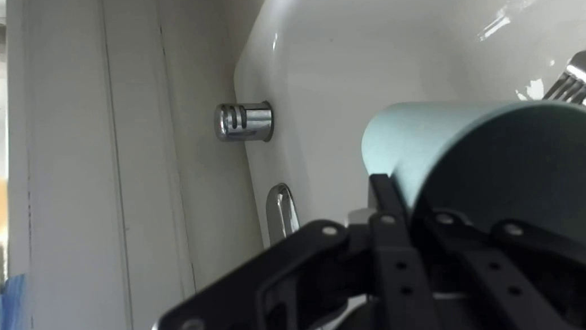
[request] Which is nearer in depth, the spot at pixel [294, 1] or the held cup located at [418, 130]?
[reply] the held cup located at [418, 130]
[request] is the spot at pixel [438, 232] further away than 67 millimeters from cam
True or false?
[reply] true
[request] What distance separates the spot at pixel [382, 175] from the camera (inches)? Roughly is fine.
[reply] 6 inches
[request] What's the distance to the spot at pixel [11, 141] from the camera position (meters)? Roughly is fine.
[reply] 0.48 meters
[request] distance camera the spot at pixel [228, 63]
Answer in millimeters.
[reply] 588 millimeters
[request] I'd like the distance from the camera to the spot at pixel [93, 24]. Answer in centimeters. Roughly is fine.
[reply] 57 centimeters
